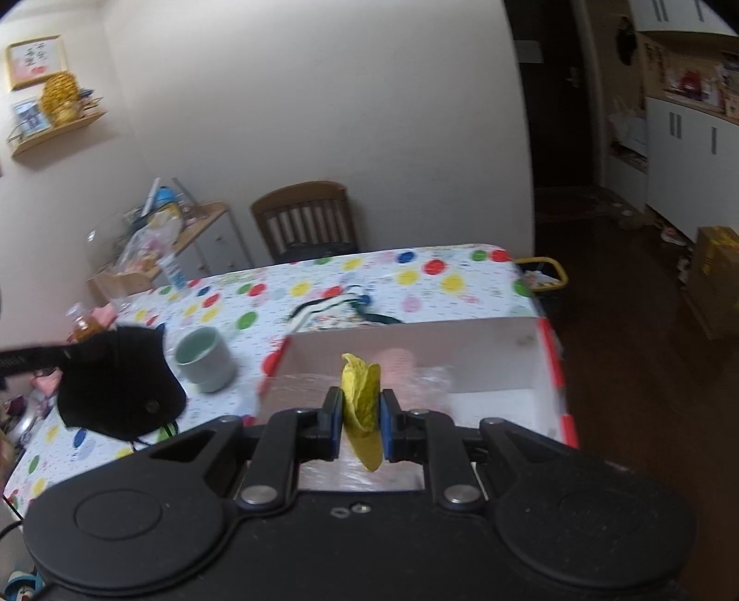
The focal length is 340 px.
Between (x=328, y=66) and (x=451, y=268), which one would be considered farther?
(x=328, y=66)

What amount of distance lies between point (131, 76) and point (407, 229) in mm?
1502

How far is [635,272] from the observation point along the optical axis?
1513 mm

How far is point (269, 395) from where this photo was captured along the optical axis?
333 mm

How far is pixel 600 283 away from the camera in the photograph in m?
1.530

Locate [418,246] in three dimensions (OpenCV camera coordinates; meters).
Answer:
(0.239, -0.294, 1.433)

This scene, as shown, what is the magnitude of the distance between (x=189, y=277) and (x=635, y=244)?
2523mm

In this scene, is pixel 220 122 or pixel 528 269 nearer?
pixel 220 122

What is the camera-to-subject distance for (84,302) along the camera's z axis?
97.0cm

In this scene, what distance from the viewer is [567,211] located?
7.069 feet

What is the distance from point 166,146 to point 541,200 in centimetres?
255.9

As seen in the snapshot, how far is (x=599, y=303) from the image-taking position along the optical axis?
56.24 inches

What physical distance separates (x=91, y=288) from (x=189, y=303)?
626 mm

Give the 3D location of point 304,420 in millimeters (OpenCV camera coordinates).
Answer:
(-18, 32, 101)

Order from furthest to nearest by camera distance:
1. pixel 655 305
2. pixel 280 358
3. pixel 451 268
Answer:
pixel 655 305 > pixel 451 268 > pixel 280 358

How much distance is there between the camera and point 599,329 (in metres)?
1.300

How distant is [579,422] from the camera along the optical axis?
1002 mm
